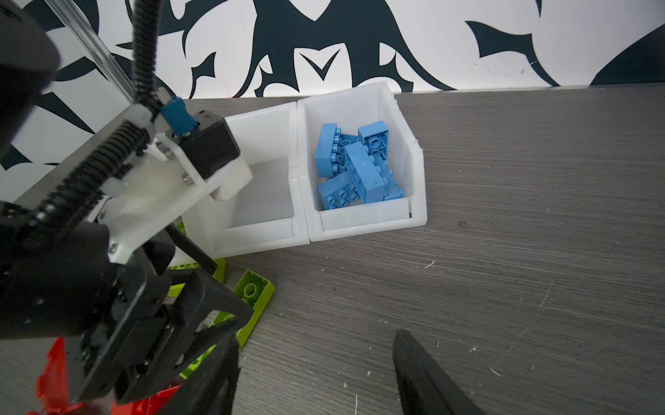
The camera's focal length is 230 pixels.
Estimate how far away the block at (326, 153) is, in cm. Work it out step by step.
True size ≈ 6.9 cm
Edges: (326, 177), (328, 123)
Size in pixels = √((328 - 326)² + (177 - 123)²) = 54 px
Distance from the camera = focal length · true size / size in pixels = 230 · 6.9 / 54 = 29.4 cm
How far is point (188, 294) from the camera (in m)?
0.136
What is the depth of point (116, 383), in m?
0.124
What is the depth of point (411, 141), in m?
0.230
